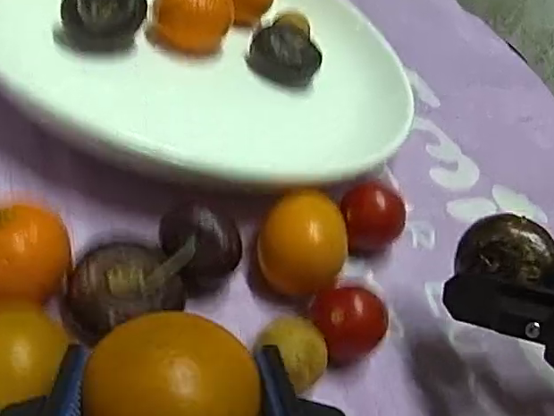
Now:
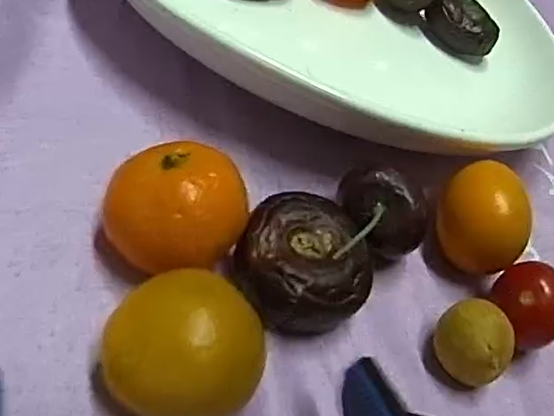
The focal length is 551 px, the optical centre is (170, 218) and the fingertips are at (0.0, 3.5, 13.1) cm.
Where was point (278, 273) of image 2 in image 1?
[95, 305]
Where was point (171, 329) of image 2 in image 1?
out of view
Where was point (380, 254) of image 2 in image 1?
[195, 284]
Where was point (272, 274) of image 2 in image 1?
[89, 306]
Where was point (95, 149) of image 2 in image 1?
out of view
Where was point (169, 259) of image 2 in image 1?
[4, 299]
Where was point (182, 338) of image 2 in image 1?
[7, 364]
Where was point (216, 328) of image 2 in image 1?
[30, 355]
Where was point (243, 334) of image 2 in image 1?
[50, 359]
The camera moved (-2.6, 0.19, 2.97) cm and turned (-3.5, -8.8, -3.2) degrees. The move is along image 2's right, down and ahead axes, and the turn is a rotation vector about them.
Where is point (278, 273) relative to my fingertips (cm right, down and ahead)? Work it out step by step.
In image 1: (95, 305)
Lens distortion: small
With the camera's turn undone = (95, 305) rotated by (3.5, 8.8, 3.2) degrees = (177, 268)
Parallax in x = 177 - 278 = -101 px
Pixels from centre = 177 - 170 = 7 px
Depth = (focal length * move right - pixels from centre * move ahead) / parallax = (551 * (-2.6) - 7 * 2.97) / (-101) = (-1432.6 - 20.79) / (-101) = -1453.39 / (-101) = 14.4 cm
Right of the camera = (x - centre x) * depth / focal length = (278 - 170) * 14.4 / 551 = 2.8 cm
Down from the camera = (y - centre y) * depth / focal length = (273 - 218) * 14.4 / 551 = 1.4 cm
Offset = (right, down, depth) - fingertips = (2.8, 1.4, 14.4) - (0.0, 3.5, 13.1) = (2.8, -2.1, 1.3) cm
If I closed now, would that point be between the fingertips? no
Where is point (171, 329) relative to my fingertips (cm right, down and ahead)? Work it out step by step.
In image 1: out of view, so can't triangulate
Estimated depth: about 11.1 cm
Right of the camera = (x - centre x) * depth / focal length = (171 - 170) * 11.1 / 551 = 0.0 cm
Down from the camera = (y - centre y) * depth / focal length = (329 - 218) * 11.1 / 551 = 2.2 cm
Offset = (right, down, depth) - fingertips = (0.0, 2.2, 11.1) - (0.0, 3.5, 13.1) = (0.0, -1.3, -2.0) cm
If I closed now, would that point be between the fingertips? maybe
